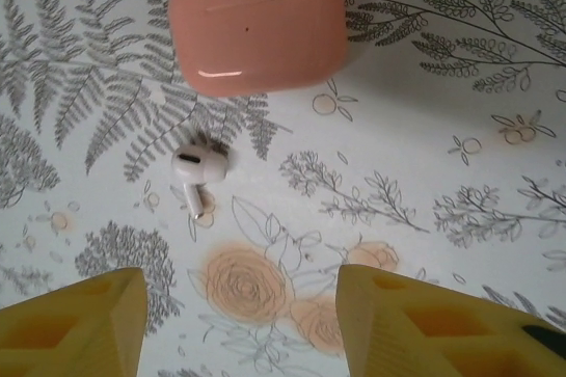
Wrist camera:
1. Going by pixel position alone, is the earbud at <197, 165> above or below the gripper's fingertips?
above
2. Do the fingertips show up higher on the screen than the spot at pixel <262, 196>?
no
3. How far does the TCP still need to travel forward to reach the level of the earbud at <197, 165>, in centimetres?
6.8
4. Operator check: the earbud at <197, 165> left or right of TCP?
left
